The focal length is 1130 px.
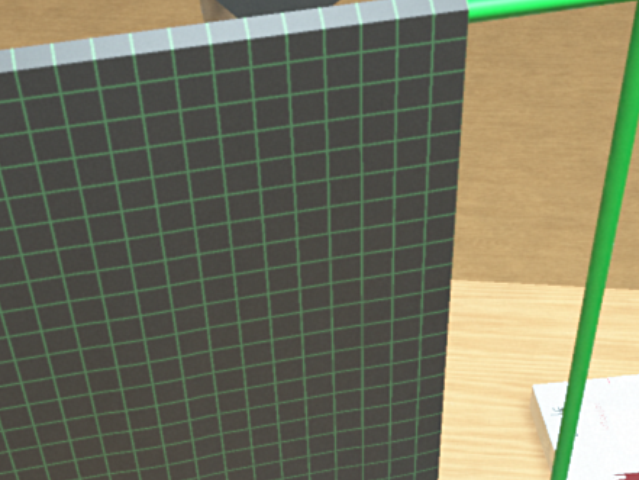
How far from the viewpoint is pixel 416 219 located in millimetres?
451

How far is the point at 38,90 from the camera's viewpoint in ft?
1.247

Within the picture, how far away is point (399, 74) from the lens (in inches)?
16.04

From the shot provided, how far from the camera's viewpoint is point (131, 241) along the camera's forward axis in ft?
1.399

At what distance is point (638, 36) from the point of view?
0.425 metres

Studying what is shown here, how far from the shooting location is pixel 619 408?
0.804 m

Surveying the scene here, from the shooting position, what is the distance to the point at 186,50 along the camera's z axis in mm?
383

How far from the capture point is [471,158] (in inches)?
102.24

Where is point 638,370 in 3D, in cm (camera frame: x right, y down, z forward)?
(24.5, 10.0, 86.9)

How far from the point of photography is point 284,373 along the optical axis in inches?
19.22

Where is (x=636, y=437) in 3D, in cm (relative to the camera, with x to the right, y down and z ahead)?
(22.1, 13.7, 78.3)
